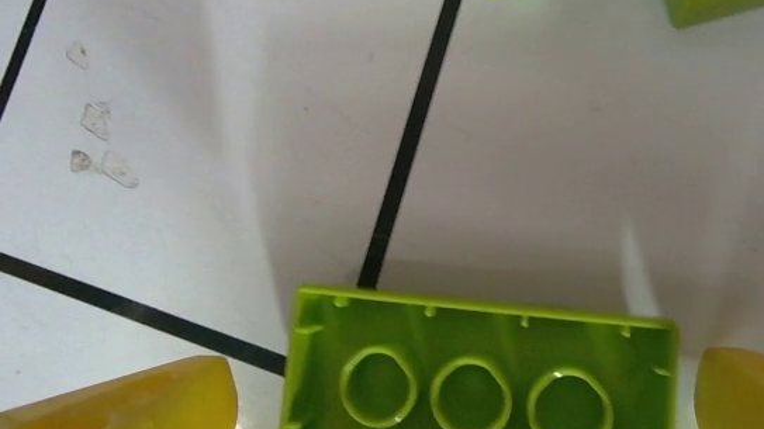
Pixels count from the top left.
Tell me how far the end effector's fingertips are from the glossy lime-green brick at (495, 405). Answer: 0.7 cm in a straight line.
